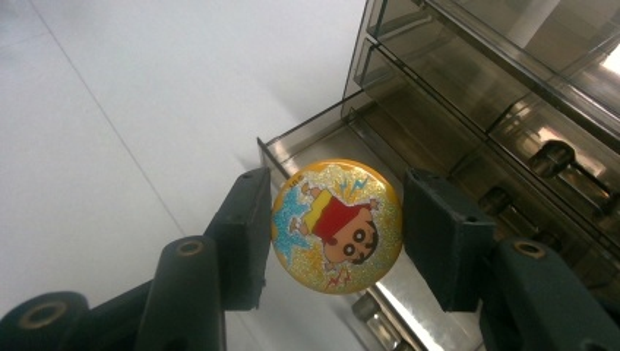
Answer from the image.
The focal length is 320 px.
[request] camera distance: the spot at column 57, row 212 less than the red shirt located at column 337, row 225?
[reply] No.
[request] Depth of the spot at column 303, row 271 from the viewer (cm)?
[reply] Looking through the camera, the spot at column 303, row 271 is about 8.5 centimetres away.
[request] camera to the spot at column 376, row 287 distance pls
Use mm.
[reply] The spot at column 376, row 287 sits 139 millimetres from the camera.
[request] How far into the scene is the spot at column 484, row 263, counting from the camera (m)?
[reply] Relative to the camera, the spot at column 484, row 263 sits at a depth of 0.068 metres.
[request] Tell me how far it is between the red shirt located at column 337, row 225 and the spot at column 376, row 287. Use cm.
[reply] In the real scene, the red shirt located at column 337, row 225 and the spot at column 376, row 287 are separated by 6.8 centimetres, point to point.
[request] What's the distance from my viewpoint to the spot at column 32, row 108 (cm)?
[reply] The distance between the lens and the spot at column 32, row 108 is 20.9 centimetres.
